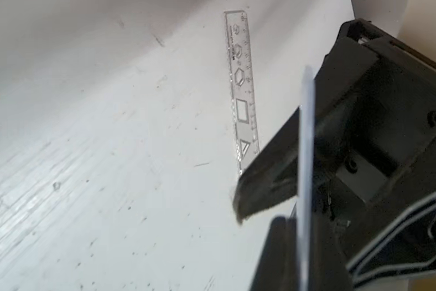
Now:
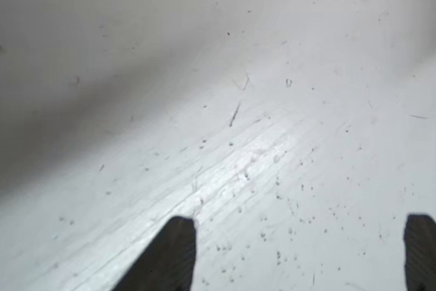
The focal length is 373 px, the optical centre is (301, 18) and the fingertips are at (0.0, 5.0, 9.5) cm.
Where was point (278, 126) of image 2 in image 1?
[46, 237]
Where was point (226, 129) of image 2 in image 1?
out of view
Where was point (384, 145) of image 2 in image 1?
[169, 204]
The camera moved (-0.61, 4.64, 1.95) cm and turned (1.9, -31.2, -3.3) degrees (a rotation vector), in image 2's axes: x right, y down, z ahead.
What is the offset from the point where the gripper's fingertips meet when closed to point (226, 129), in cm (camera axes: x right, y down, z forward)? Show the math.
In image 1: out of view, so can't triangulate
Depth by eye ≈ 17.1 cm
Right of the camera ≈ -3.4 cm
Down from the camera ≈ 4.7 cm
Offset = (right, down, depth) − fingertips = (-3.4, 4.7, 17.1) − (0.0, 5.0, 9.5) = (-3.4, -0.3, 7.6) cm
Between the fingers? no
